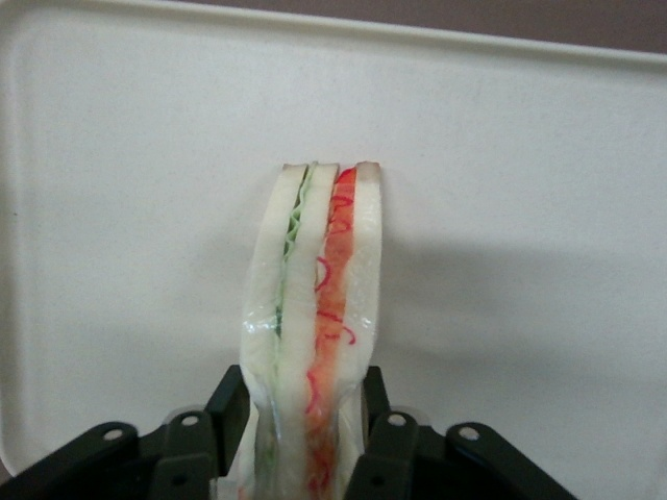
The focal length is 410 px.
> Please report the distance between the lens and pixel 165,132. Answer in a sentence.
Its depth is about 198 millimeters.
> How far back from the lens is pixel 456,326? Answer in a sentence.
It's roughly 209 millimeters from the lens.
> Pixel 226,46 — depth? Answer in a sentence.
I'd estimate 188 millimeters.
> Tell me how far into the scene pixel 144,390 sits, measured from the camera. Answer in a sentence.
It's 225 millimeters away.
